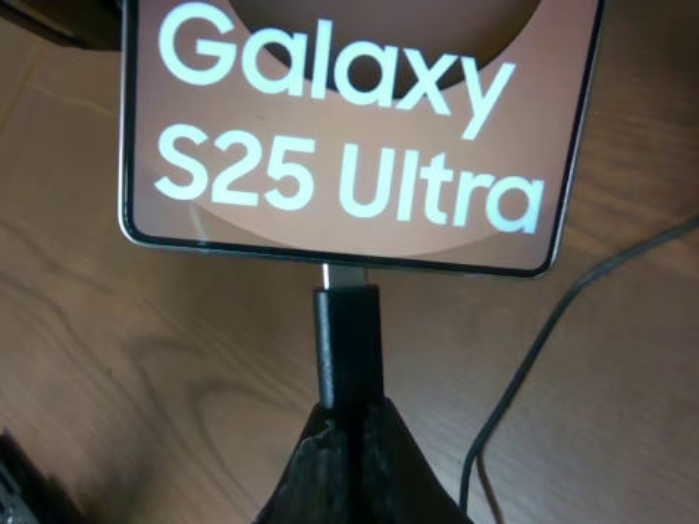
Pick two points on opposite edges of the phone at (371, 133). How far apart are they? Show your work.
True size ~ 7.5 cm
Opposite edges: (122, 129), (579, 138)
Size in the image = sqrt((579 - 122)**2 + (138 - 129)**2) = 457 px
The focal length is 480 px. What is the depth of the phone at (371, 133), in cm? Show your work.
Distance = focal length * true size / size in the image = 480 * 7.5 / 457 = 7.9 cm
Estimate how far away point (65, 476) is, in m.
0.466
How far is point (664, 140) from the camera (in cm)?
28.4
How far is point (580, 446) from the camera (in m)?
0.265
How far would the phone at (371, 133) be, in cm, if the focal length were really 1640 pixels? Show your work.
Distance = focal length * true size / size in the image = 1640 * 7.5 / 457 = 26.9 cm
